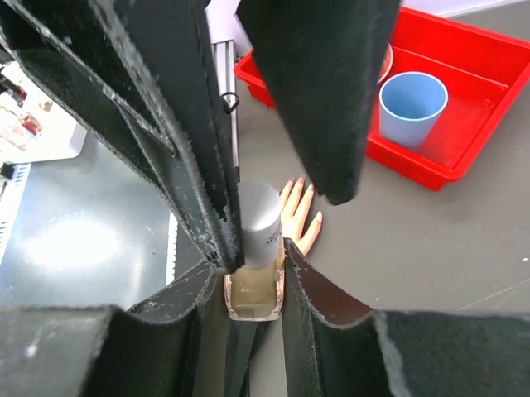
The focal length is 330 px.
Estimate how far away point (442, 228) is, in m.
0.485
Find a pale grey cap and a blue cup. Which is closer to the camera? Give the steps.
Pale grey cap: at (262, 217), depth ~ 8.3 cm
Blue cup: at (411, 108), depth ~ 49.5 cm
Comparison: 8.3 < 49.5
Answer: pale grey cap
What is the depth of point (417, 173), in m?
0.492
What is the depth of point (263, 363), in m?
0.449
